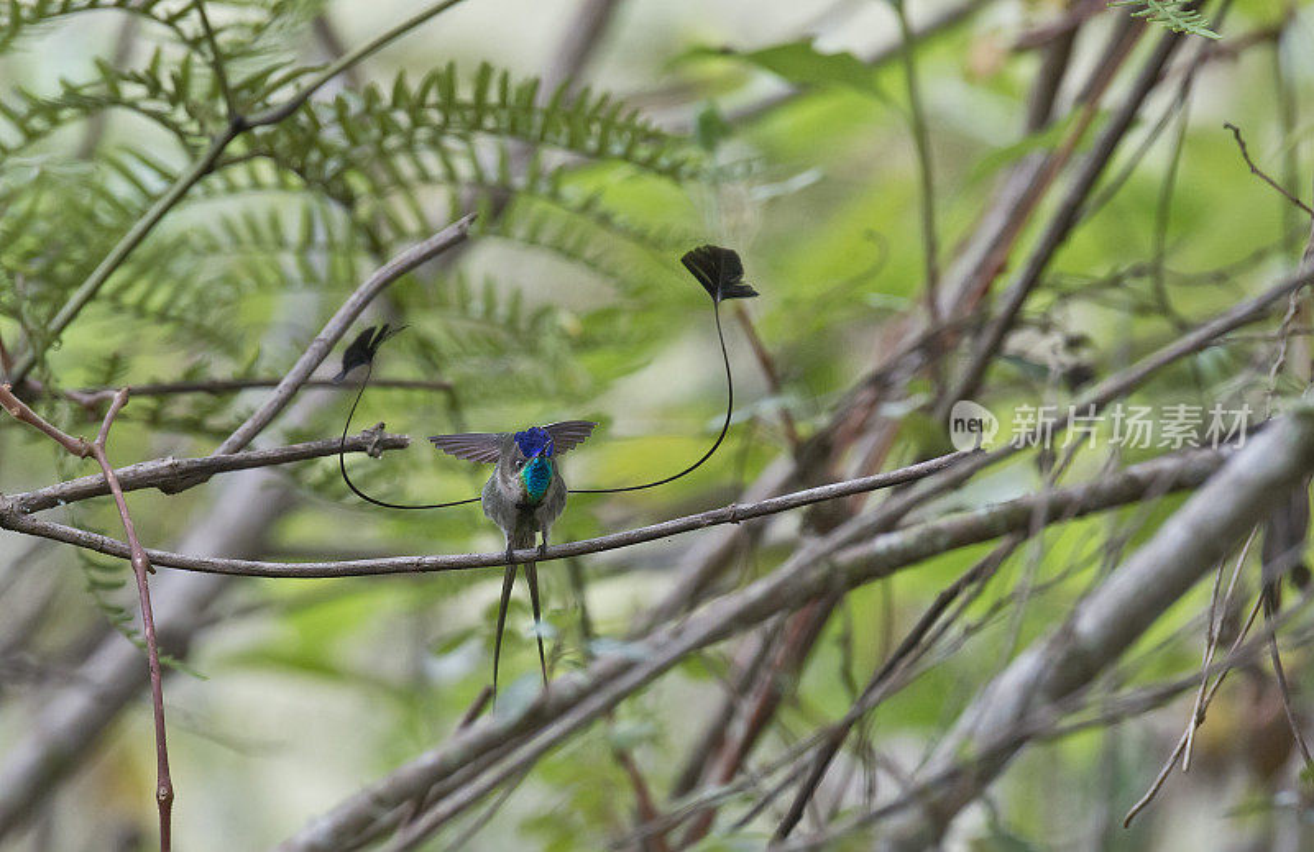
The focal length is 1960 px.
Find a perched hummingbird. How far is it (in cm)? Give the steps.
Location: (521, 496)
Edges: (495, 693), (524, 430)
Size in pixels = √((524 - 495)² + (693 - 430)²) = 265 px
Physical size ≈ 8.5 cm
Distance from the camera = focal length · physical size / size in pixels = 1960 · 8.5 / 265 = 62.9 cm
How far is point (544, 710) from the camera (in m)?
0.827
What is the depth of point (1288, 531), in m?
0.876
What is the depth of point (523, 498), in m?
0.635
